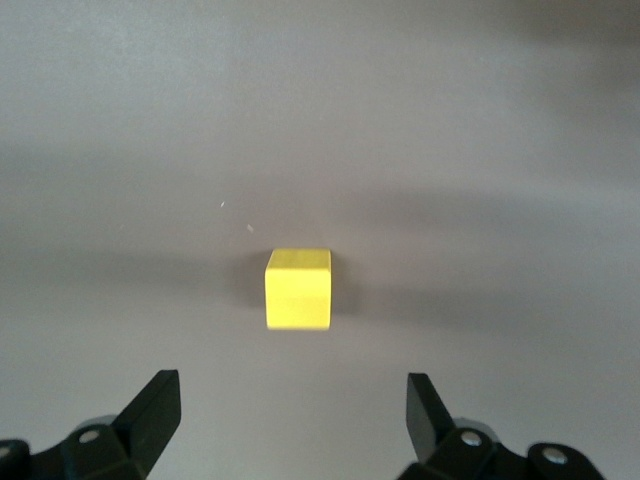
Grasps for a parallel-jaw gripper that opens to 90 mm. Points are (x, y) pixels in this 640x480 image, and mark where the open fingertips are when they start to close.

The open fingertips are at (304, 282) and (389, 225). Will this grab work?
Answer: No

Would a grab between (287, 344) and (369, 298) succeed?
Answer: No

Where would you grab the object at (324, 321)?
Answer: [[257, 283], [342, 283]]

